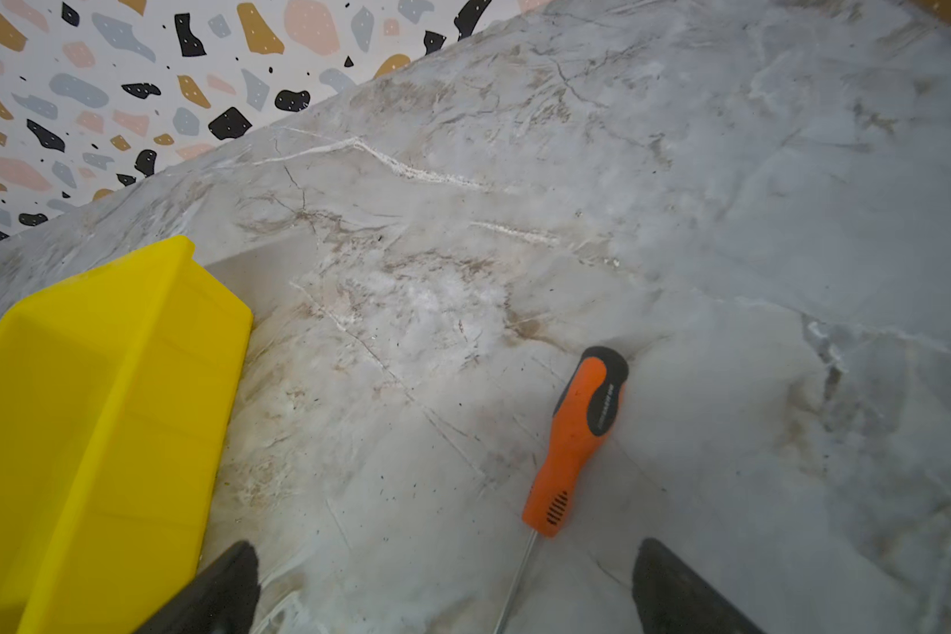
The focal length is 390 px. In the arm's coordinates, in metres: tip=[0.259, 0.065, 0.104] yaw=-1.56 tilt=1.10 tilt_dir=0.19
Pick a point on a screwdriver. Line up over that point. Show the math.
Screwdriver: pixel (586, 409)
Where the gripper would land: (515, 585)
Gap right in the picture ≈ 0.044 m
Gap up in the picture ≈ 0.061 m
Picture right, in the arm's axes = (cos(yaw), sin(yaw)) = (cos(-1.56), sin(-1.56)) = (0.011, -1.000)
Picture up, in the arm's axes = (-sin(yaw), cos(yaw)) = (1.000, 0.011)
Move = gap right · picture right + gap up · picture up = 0.044 · (0.011, -1.000) + 0.061 · (1.000, 0.011) = (0.061, -0.043) m
New position = tip + move = (0.259, 0.065) + (0.061, -0.043) = (0.320, 0.022) m
Distance to move = √(0.061² + (-0.043)²) = 0.075 m
Lined up already (within 0.02 m)? 0.075 ≥ 0.02, so no
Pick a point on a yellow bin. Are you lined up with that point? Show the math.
Yellow bin: pixel (63, 464)
Where the gripper would land: (515, 585)
Gap right in the picture ≈ -0.339 m
Gap up in the picture ≈ 0.086 m
Picture right, in the arm's axes = (cos(yaw), sin(yaw)) = (cos(-1.56), sin(-1.56)) = (0.011, -1.000)
Picture up, in the arm's axes = (-sin(yaw), cos(yaw)) = (1.000, 0.011)
Move = gap right · picture right + gap up · picture up = -0.339 · (0.011, -1.000) + 0.086 · (1.000, 0.011) = (0.082, 0.340) m
New position = tip + move = (0.259, 0.065) + (0.082, 0.340) = (0.341, 0.405) m
Distance to move = √(0.082² + 0.340²) = 0.350 m
Lined up (within 0.02 m)? 0.350 ≥ 0.02, so no
